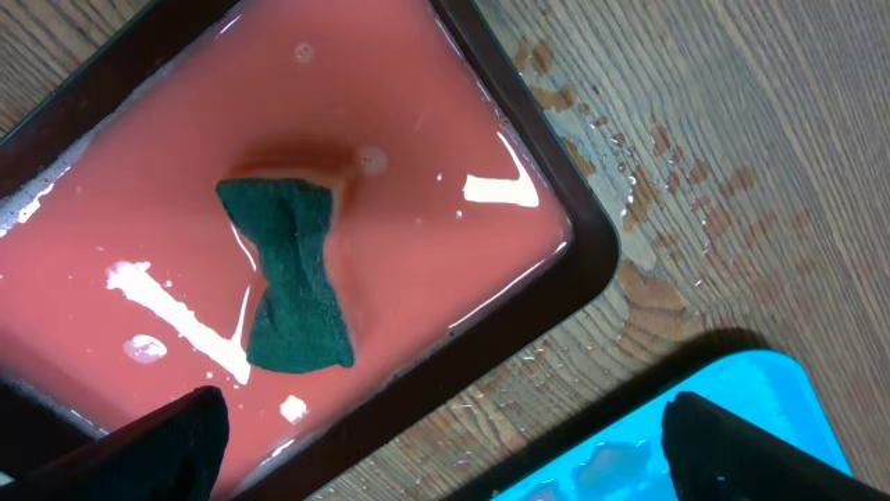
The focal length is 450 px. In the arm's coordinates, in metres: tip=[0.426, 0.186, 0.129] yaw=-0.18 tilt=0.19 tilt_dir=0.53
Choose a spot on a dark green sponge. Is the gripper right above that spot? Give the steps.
Dark green sponge: at (289, 272)
Spot straight below the gripper: (406, 235)
Gap right in the picture ~ -0.051 m
Gap up in the picture ~ -0.008 m
Picture right, in the arm's axes = (cos(yaw), sin(yaw)) = (cos(-0.18), sin(-0.18)) = (0.984, -0.179)
Picture up, in the arm's axes = (-sin(yaw), cos(yaw)) = (0.179, 0.984)
Move = gap right * picture right + gap up * picture up = -0.051 * (0.984, -0.179) + (-0.008) * (0.179, 0.984) = (-0.052, 0.001) m
Goal = tip + move = (0.426, 0.186) + (-0.052, 0.001) = (0.374, 0.187) m
Distance to move = sqrt((-0.052)**2 + 0.001**2) = 0.052 m
Lined up (within 0.02 m)? 0.052 >= 0.02, so no
